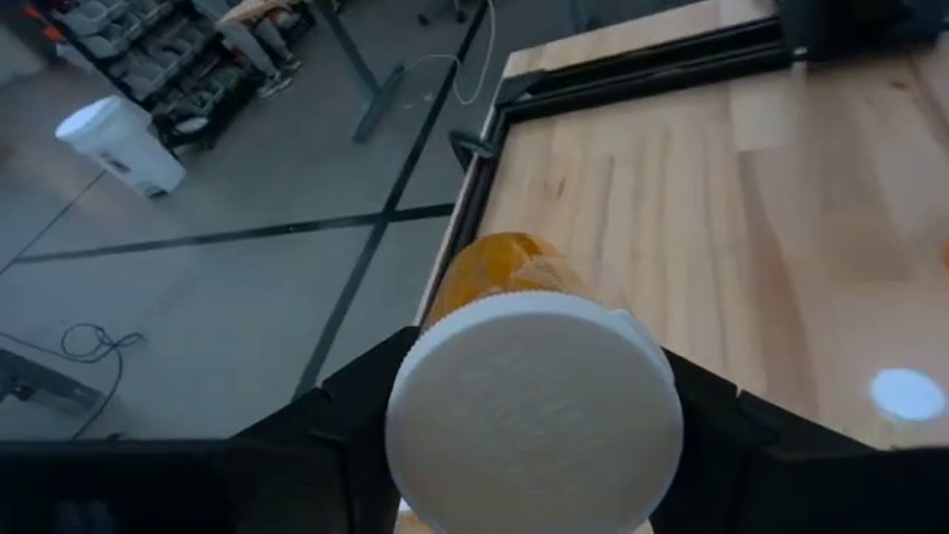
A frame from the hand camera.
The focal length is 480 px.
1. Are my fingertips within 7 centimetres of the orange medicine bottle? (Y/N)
Y
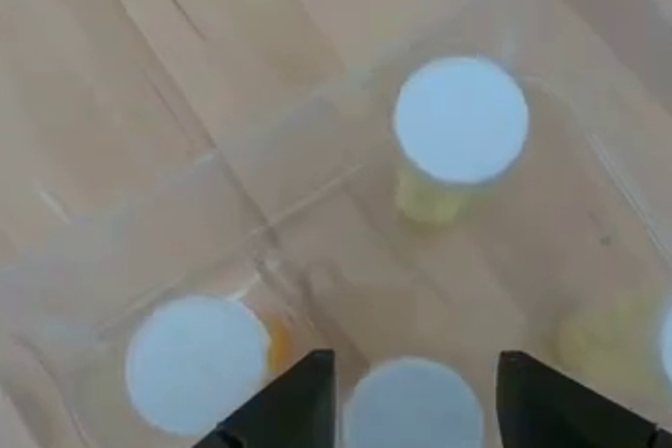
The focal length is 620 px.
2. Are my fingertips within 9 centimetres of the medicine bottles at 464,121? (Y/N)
Y
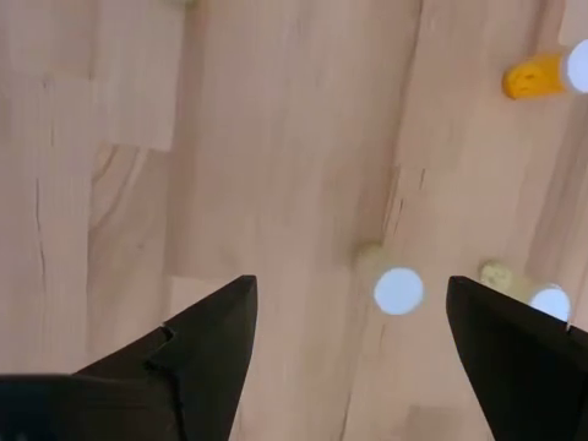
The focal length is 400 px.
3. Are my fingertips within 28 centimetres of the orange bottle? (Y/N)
Y
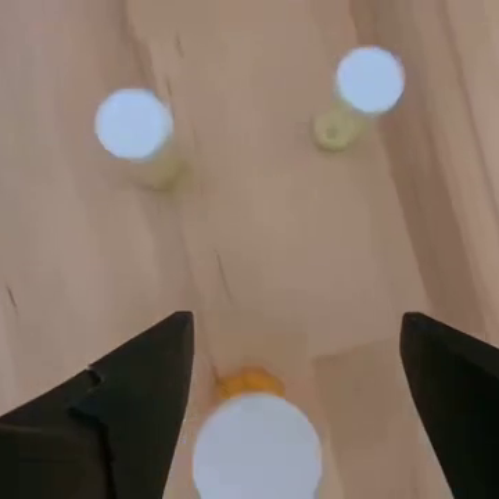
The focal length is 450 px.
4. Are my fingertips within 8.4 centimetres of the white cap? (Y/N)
Y
